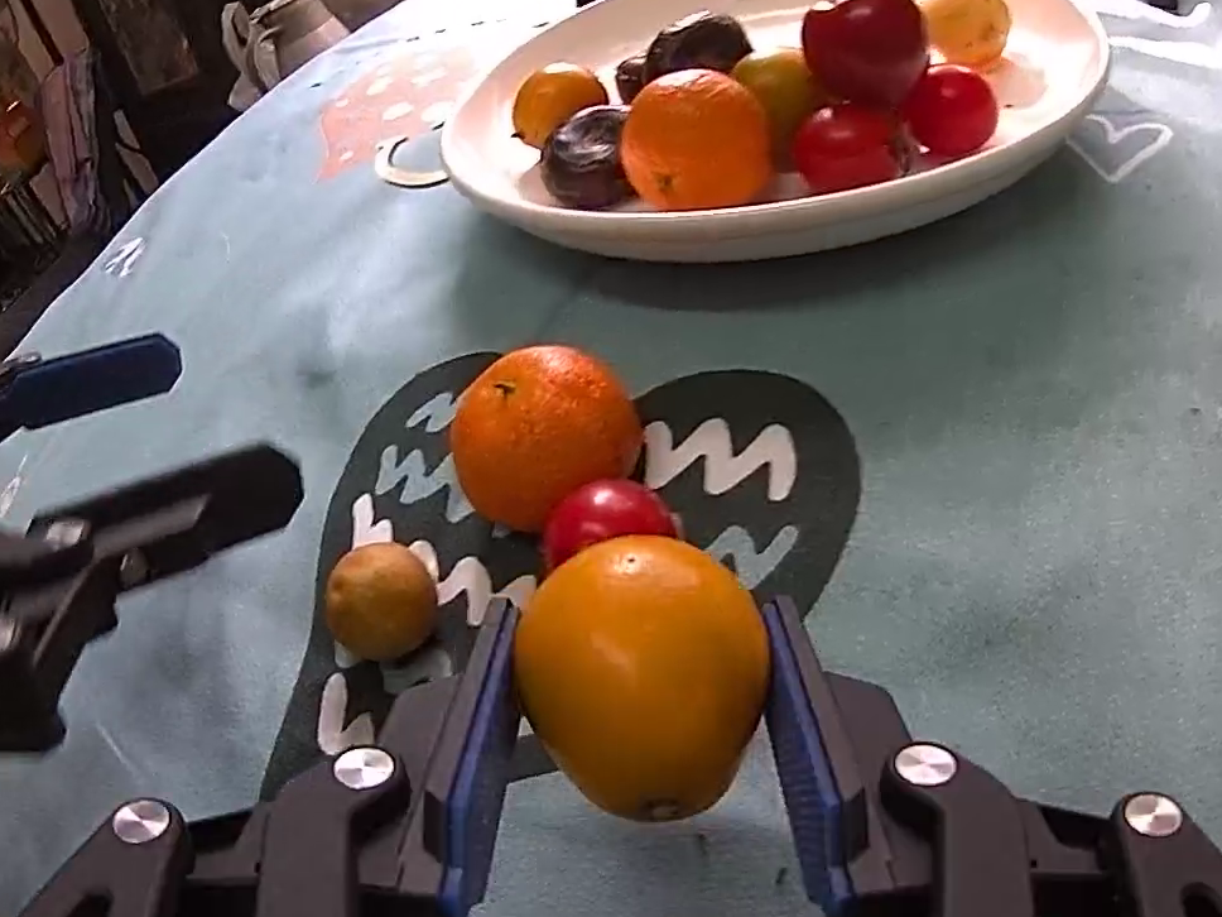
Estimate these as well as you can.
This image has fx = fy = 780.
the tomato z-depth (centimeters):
15
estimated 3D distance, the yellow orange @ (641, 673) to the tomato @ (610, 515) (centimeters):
6
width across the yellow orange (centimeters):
4
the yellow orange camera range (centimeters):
9
